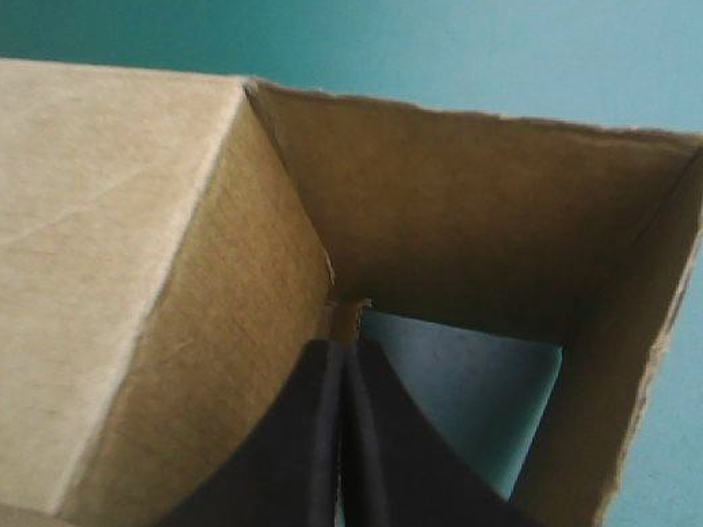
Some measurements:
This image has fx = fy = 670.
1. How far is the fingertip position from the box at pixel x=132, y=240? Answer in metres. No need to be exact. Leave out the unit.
0.06
